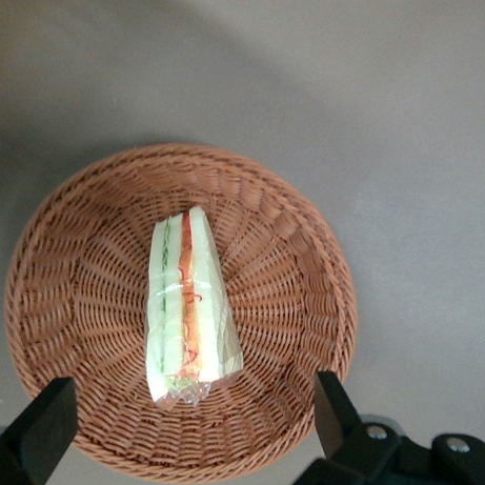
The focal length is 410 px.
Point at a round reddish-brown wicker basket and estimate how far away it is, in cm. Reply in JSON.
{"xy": [75, 245], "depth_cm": 36.5}
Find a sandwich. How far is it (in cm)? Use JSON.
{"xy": [189, 303], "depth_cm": 29.1}
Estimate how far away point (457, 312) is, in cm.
39.3
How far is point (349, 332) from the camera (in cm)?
33.7
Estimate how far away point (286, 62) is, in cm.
36.1
